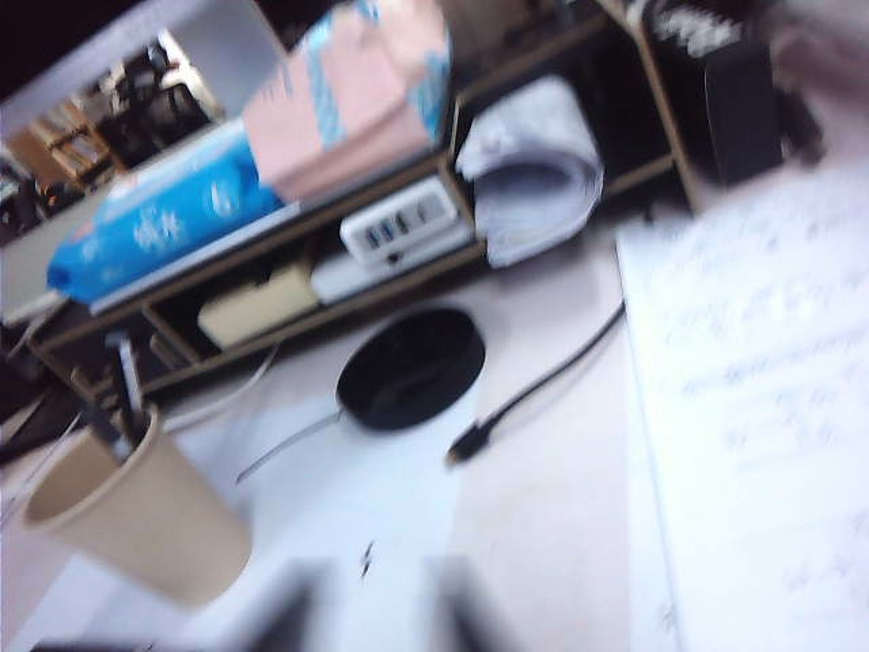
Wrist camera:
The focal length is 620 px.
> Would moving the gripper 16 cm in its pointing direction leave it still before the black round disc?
Yes
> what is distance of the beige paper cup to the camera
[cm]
28.9
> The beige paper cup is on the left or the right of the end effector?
left
